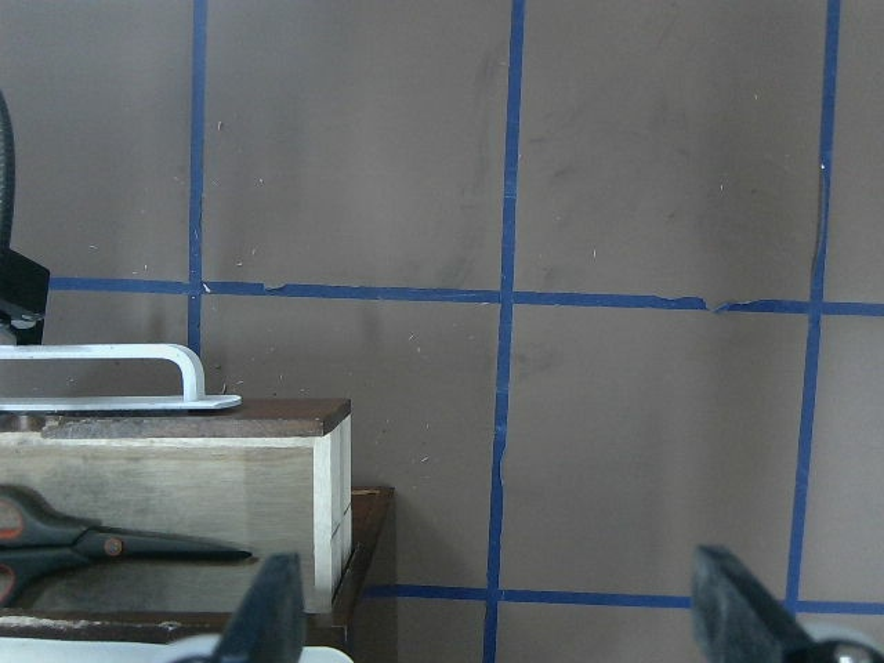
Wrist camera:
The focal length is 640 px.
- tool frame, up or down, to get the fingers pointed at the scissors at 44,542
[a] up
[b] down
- [b] down
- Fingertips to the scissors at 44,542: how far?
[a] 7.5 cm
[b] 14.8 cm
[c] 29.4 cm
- [c] 29.4 cm
